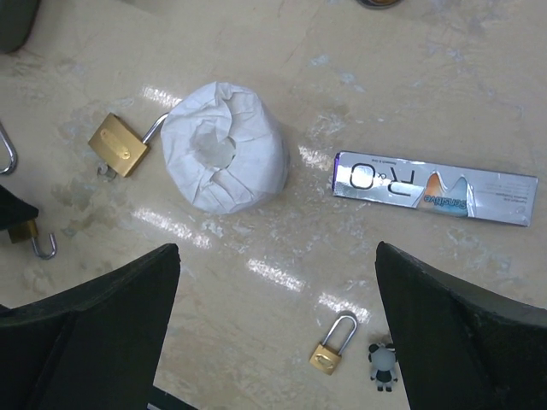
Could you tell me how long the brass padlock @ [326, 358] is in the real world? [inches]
About 2.9in, I think.
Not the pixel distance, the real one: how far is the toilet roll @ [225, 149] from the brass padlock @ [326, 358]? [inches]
Best guess: 10.2in.
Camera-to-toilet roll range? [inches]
Around 11.3in.
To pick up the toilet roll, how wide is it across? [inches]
Best guess: 4.1in.
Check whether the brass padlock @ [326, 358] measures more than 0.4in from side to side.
yes
